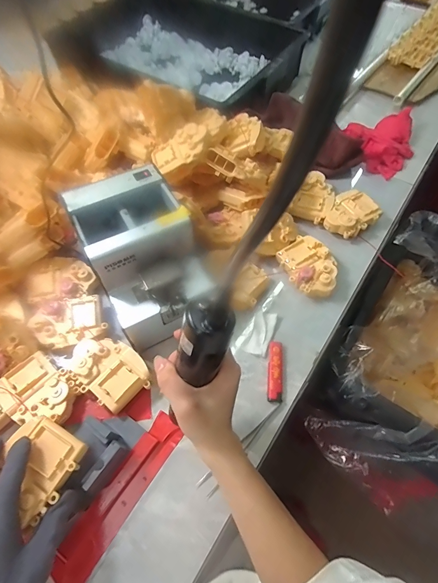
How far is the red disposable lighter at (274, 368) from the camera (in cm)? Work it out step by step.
Opposite edges: (276, 341), (275, 403)
Real size ~ 8.1 cm
Size in pixels = sqrt((276 - 275)**2 + (403 - 341)**2) = 62 px
Focal length ~ 320 px
Depth = focal length * real size / size in pixels = 320 * 8.1 / 62 = 41.8 cm
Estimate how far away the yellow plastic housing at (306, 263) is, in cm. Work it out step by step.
Opposite edges: (291, 243), (331, 294)
Real size ~ 9.9 cm
Size in pixels = sqrt((331 - 291)**2 + (294 - 243)**2) = 65 px
Depth = focal length * real size / size in pixels = 320 * 9.9 / 65 = 48.7 cm
